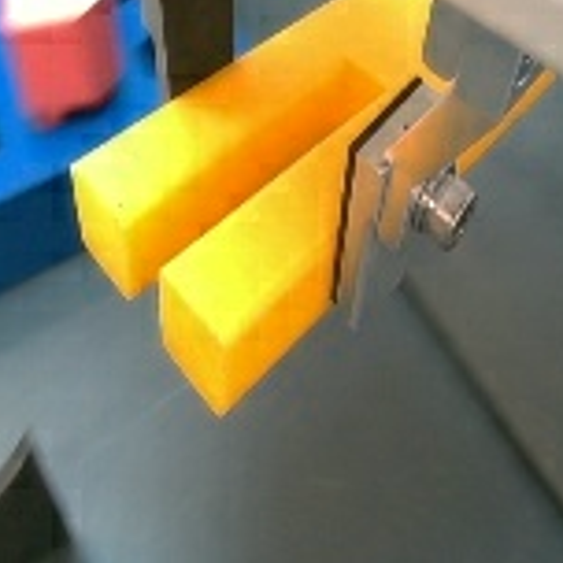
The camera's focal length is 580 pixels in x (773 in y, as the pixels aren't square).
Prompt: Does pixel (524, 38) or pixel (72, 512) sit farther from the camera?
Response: pixel (72, 512)

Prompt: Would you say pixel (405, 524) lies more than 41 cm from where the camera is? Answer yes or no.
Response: no

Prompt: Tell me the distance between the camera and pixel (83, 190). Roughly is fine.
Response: 14 cm

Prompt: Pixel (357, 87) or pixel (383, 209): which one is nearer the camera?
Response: pixel (383, 209)

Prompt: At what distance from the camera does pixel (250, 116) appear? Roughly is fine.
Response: 15 cm

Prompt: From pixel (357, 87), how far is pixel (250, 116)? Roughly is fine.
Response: 4 cm

